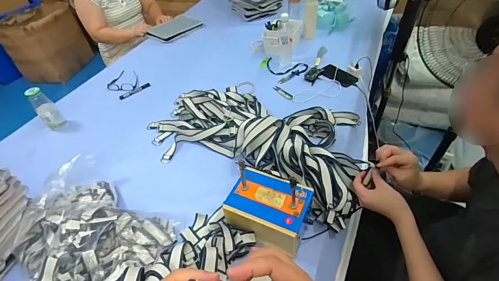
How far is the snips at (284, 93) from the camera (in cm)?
109.5
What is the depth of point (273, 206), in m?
0.547
